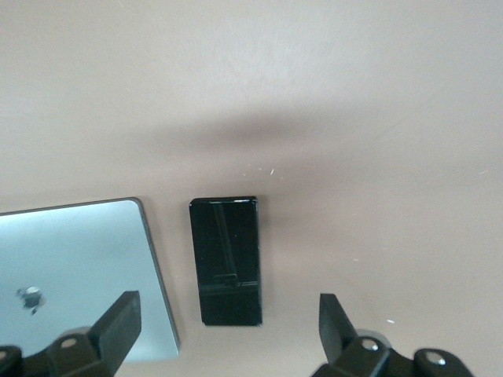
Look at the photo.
The real width of the phone at (226,259) is roughly 71 millimeters.
As far as I can tell, the phone at (226,259) is 334 millimeters from the camera.
